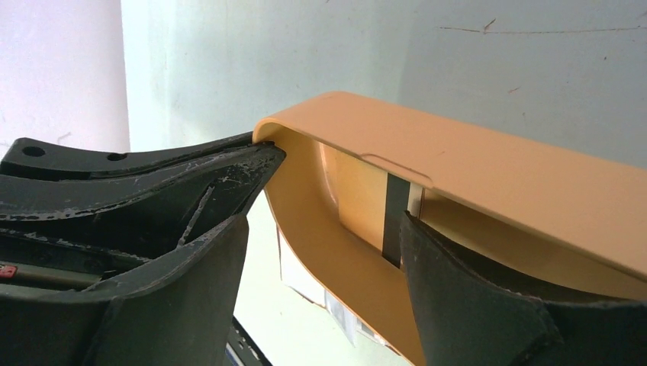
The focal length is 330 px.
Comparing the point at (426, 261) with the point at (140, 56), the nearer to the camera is the point at (426, 261).
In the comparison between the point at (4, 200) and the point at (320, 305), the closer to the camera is the point at (4, 200).
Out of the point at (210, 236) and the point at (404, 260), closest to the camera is the point at (210, 236).
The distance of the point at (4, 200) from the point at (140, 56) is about 58.2 cm.
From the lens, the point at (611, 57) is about 13.9 cm away.
